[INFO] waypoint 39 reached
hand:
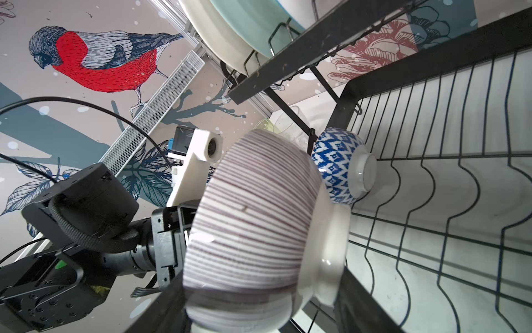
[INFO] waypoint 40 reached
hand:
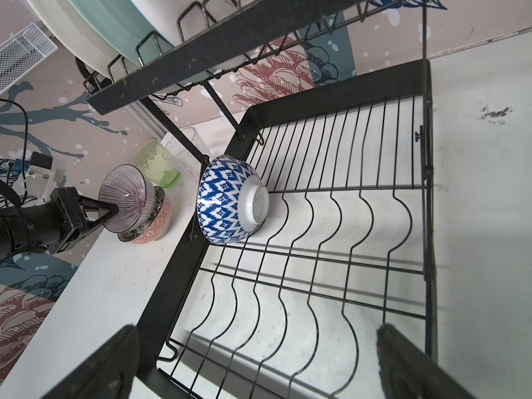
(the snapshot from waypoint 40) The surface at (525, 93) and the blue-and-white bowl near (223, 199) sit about 37.3 cm from each other.
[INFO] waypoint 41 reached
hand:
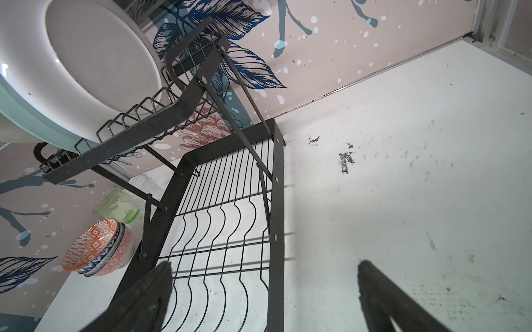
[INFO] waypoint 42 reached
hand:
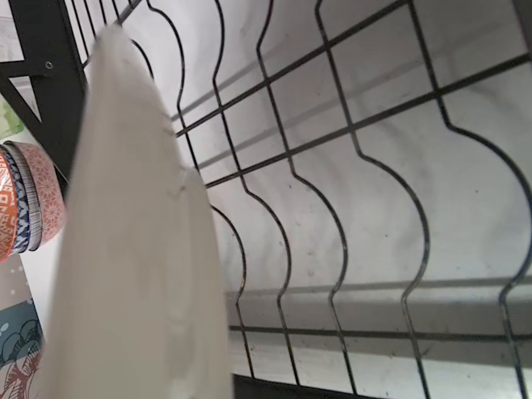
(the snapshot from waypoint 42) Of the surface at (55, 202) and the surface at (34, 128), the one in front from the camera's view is the surface at (34, 128).
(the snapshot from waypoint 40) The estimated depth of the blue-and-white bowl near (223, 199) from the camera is 28.1 cm.
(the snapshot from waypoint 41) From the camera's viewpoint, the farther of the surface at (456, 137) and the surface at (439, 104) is the surface at (439, 104).
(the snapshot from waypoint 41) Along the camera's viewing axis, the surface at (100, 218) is 71.4 cm out.
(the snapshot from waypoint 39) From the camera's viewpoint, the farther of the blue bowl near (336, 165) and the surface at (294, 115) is the surface at (294, 115).
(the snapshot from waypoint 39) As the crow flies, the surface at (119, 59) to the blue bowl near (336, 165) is 71.3 cm.
